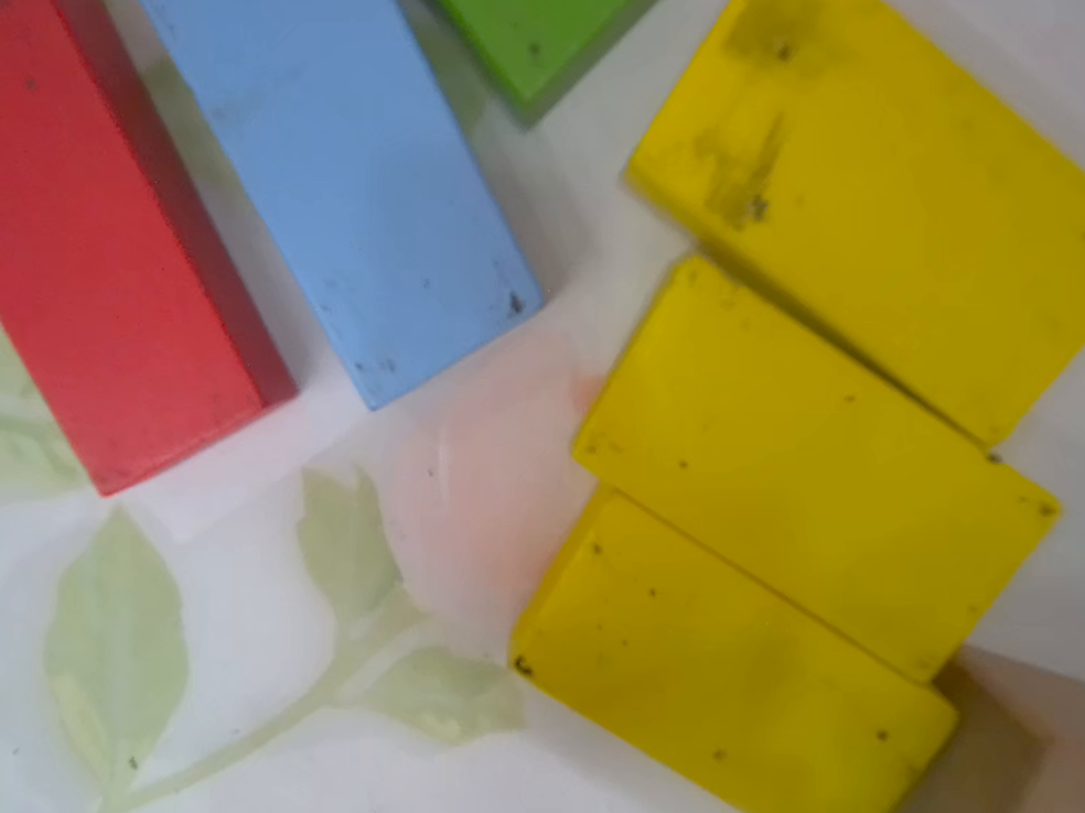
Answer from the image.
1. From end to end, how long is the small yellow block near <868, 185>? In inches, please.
2.4
